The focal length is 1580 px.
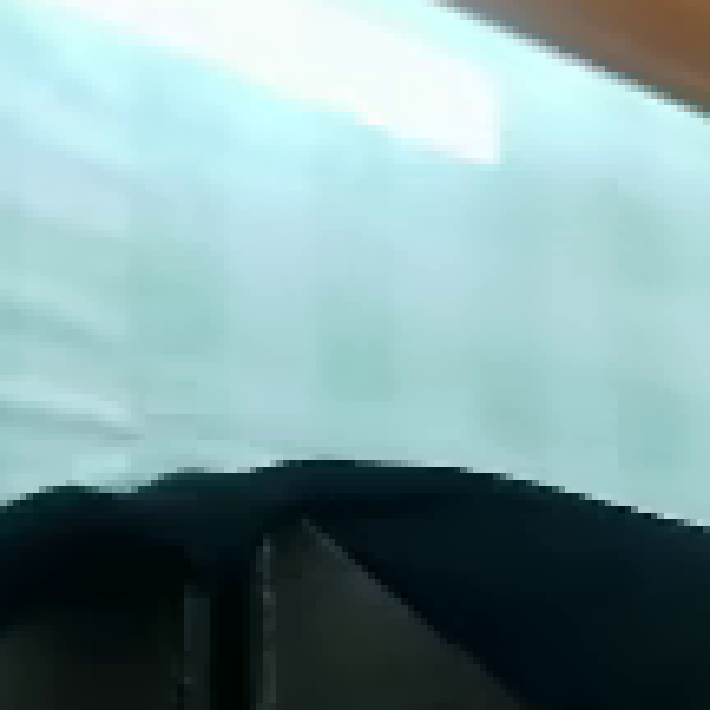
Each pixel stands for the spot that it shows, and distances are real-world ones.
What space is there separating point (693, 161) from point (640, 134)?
3.4 cm

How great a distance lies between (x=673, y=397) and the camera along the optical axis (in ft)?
2.215

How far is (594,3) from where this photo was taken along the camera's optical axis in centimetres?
64.1

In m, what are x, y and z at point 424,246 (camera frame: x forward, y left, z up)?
(0.601, -0.026, 0.041)

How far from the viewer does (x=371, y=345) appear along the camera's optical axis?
1.874 ft

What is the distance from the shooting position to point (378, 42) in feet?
2.018

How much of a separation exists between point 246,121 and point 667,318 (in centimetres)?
22.5

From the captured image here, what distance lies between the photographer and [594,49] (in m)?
0.681

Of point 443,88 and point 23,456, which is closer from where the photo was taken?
point 23,456

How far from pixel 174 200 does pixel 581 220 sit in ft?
0.681

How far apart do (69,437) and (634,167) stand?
32.3 cm

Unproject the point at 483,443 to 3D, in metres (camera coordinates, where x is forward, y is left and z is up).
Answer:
(0.594, -0.048, -0.033)

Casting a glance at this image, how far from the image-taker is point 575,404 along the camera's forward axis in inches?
24.96

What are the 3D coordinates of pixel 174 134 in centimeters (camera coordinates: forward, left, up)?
(53.6, 6.2, 7.5)

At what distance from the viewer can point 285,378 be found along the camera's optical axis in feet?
1.776

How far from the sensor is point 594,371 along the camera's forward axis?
0.647 metres

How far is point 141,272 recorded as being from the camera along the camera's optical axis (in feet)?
1.677

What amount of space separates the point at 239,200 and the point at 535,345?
0.147 meters

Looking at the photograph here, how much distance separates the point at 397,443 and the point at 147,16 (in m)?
0.174
